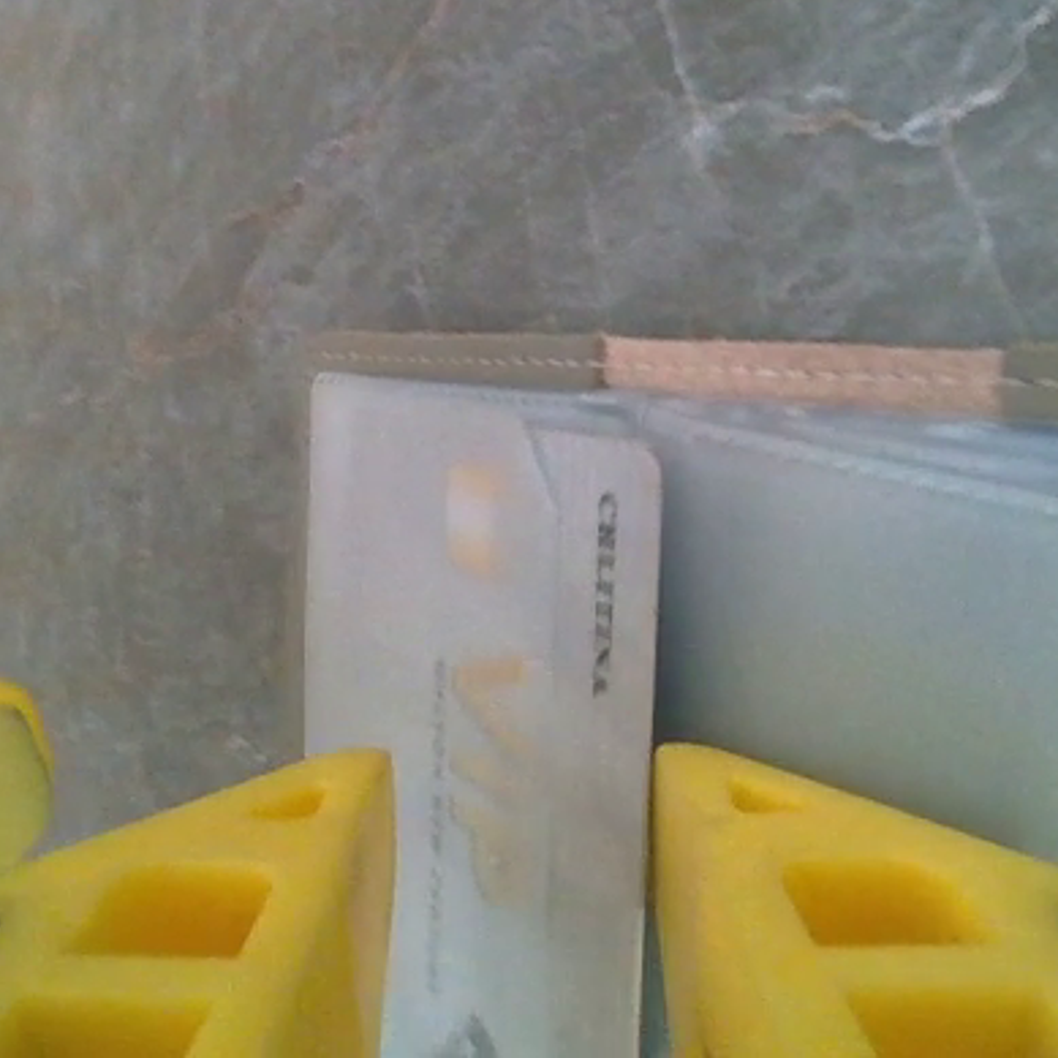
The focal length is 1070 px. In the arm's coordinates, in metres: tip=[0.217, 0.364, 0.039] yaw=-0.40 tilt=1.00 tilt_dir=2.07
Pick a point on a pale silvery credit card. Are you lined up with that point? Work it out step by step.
Pale silvery credit card: pixel (485, 520)
Going straight down, the gripper lands at: (613, 776)
Gap right in the image ≈ -0.017 m
Gap up in the image ≈ 0.023 m
Image right, in the arm's axes = (cos(yaw), sin(yaw)) = (cos(-0.40), sin(-0.40)) = (0.921, -0.389)
Image up, in the arm's axes = (-sin(yaw), cos(yaw)) = (0.389, 0.921)
Move = gap right × image right + gap up × image up = -0.017 × (0.921, -0.389) + 0.023 × (0.389, 0.921) = (-0.007, 0.028) m
New position = tip + move = (0.217, 0.364) + (-0.007, 0.028) = (0.210, 0.392) m
Length of the move = √((-0.007)² + 0.028²) = 0.029 m
Lined up (within 0.02 m)? 0.029 ≥ 0.02, so no
